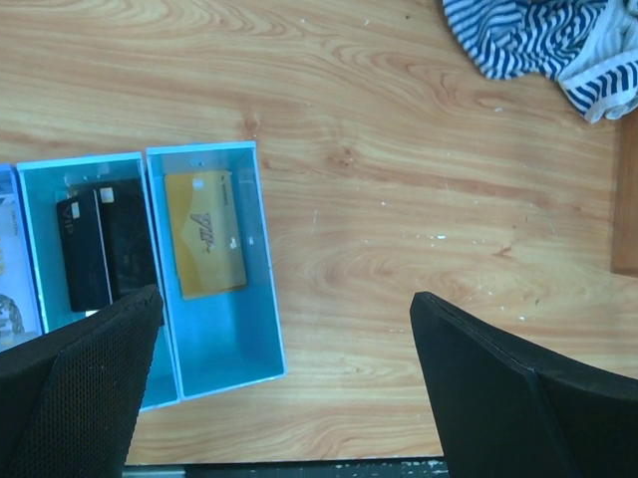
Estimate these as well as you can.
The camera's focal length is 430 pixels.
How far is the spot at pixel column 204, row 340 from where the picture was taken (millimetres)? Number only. 349
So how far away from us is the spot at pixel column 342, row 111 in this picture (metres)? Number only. 0.404
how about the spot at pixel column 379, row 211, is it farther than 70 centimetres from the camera Nope
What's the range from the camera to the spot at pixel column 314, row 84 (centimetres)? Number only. 39.6
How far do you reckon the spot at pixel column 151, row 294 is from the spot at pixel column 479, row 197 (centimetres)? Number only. 38.5
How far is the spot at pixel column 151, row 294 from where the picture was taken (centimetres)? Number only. 13.7
